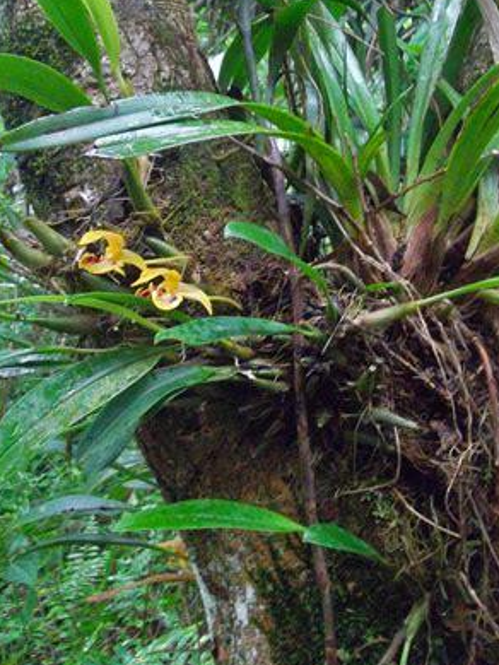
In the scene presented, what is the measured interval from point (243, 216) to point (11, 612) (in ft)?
3.07

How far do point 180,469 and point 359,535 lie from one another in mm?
164

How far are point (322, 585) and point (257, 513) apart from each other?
13cm

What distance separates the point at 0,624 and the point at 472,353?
0.97 metres

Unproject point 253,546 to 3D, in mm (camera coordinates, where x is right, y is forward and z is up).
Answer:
(3, 759, -182)

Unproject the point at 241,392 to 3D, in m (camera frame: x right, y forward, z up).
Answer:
(-0.01, 0.74, -0.05)

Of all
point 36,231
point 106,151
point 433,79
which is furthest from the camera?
point 433,79

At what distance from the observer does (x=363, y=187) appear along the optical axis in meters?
0.77

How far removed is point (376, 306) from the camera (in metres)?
0.72

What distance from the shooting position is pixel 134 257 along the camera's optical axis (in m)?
0.67

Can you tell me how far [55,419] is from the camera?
2.14 feet

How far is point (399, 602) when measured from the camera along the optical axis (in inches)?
29.3

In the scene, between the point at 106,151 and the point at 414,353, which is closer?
the point at 106,151

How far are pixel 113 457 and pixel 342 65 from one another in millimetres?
480

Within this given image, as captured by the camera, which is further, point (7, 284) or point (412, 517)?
point (7, 284)

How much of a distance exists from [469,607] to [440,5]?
55cm

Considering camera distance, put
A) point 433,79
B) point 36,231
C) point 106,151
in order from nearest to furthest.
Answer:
1. point 106,151
2. point 36,231
3. point 433,79

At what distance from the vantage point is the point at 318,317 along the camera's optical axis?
29.4 inches

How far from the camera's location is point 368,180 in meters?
0.82

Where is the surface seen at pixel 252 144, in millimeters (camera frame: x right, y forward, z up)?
(3, 835, 183)

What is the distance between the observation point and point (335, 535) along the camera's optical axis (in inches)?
25.2

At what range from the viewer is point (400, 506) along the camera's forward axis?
0.73 m

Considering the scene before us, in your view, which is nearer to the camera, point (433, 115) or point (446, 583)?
point (446, 583)
